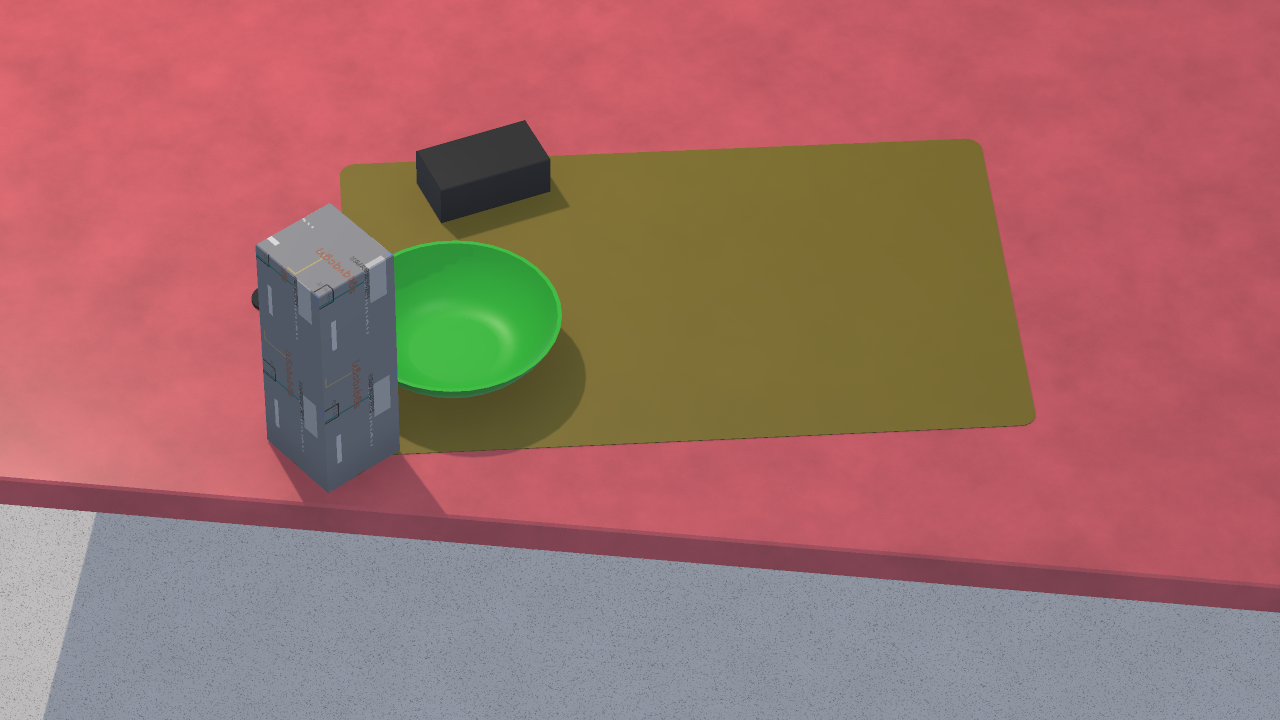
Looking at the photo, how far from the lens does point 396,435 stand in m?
3.19

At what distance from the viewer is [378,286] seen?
3.07 m

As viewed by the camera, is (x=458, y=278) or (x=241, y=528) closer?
(x=458, y=278)

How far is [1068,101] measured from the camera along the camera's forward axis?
11.437 feet

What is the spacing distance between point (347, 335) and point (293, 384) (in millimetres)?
73

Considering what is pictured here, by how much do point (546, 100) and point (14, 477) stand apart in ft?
1.85

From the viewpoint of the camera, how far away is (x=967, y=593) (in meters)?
4.02

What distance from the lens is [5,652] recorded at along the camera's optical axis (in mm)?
3948

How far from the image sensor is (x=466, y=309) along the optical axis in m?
3.30

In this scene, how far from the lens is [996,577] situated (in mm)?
3143

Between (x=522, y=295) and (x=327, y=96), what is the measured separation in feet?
0.96

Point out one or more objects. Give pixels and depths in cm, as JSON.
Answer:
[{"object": "box", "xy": [329, 346], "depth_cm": 306.9}]

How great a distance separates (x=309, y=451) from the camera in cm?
315.8

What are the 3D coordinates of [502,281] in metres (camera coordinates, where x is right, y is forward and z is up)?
(-0.103, 3.296, 0.059)

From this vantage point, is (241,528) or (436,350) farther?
(241,528)

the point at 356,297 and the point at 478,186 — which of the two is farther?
the point at 478,186

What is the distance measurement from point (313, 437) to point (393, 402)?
64 mm

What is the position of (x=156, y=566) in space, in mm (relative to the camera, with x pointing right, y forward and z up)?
(-443, 4025, -189)
